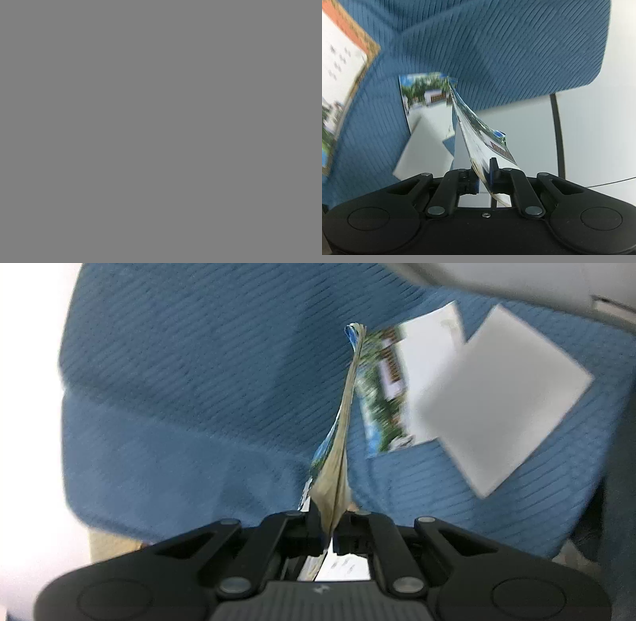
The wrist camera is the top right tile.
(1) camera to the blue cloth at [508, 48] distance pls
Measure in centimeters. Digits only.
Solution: 37
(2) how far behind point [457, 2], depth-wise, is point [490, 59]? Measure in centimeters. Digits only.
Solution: 11
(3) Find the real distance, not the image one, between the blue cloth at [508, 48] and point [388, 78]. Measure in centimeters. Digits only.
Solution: 29
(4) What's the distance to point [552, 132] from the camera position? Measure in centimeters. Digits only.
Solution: 56
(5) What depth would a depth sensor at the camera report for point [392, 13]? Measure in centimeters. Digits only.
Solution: 28
